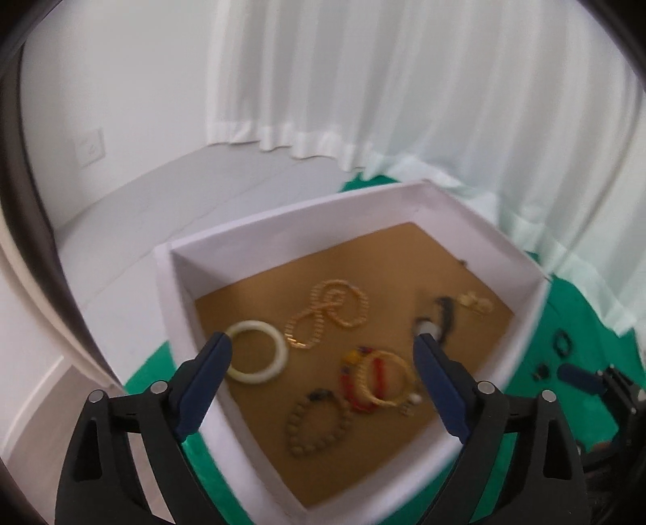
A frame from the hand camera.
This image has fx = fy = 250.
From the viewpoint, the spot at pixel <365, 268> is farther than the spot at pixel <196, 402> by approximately 315 mm.
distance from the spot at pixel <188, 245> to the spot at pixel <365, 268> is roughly 256 mm
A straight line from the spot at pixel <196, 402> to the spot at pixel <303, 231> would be 293 mm long.
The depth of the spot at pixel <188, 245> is 247 mm.
